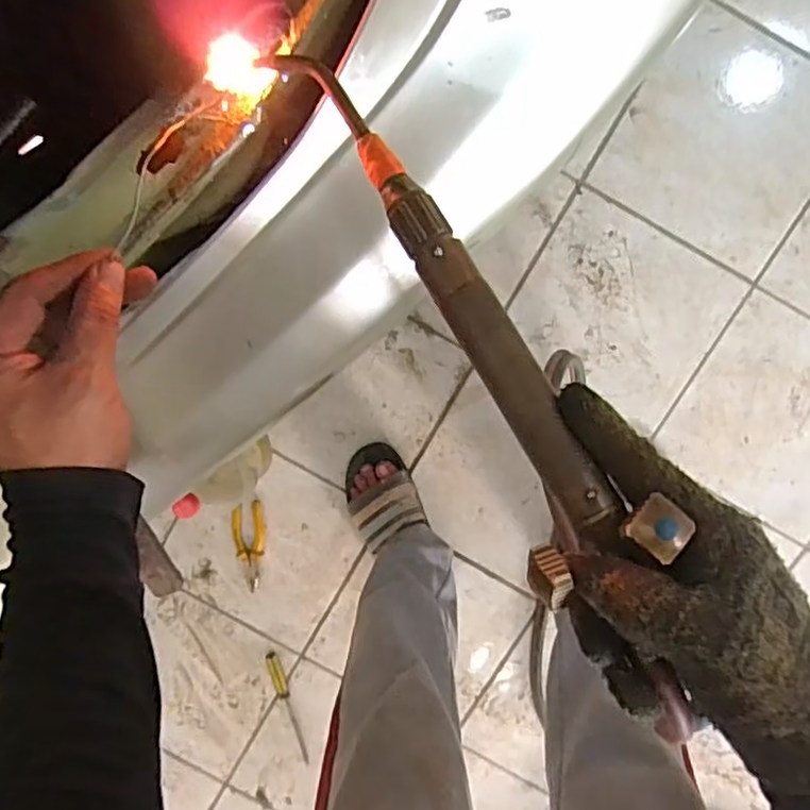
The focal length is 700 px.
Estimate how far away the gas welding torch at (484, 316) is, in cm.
33.5
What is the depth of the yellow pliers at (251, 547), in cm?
117.9
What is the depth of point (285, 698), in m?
1.222
